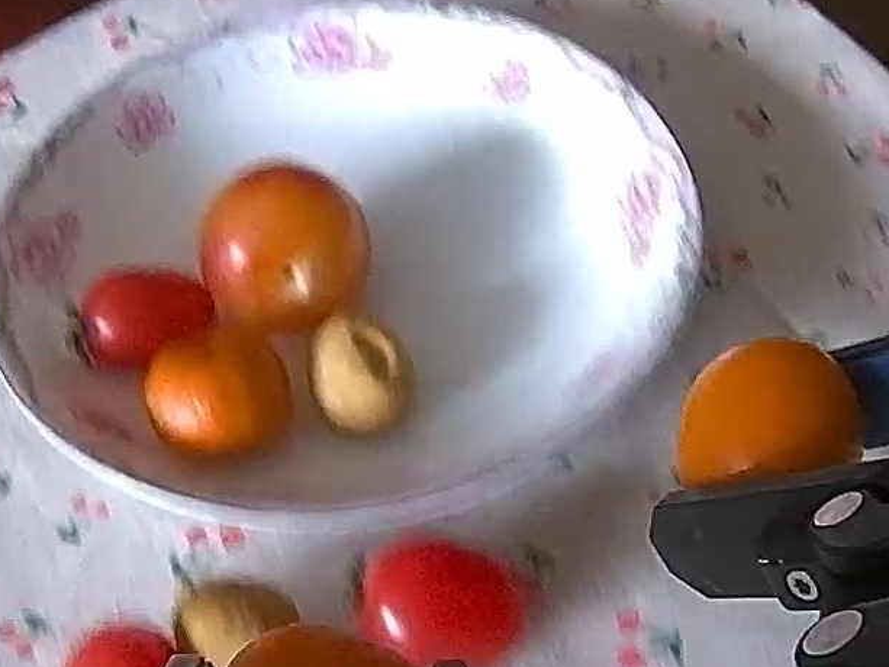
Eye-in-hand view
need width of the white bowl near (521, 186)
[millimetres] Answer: 172 mm
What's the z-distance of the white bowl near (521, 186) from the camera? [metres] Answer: 0.291 m
